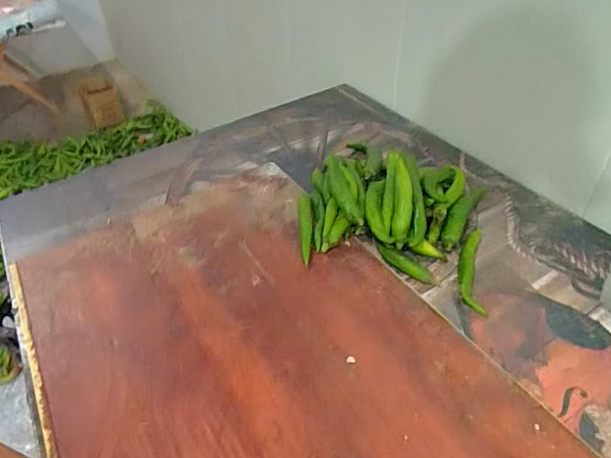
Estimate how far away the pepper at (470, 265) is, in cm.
56.9
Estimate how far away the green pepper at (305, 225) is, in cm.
63.2
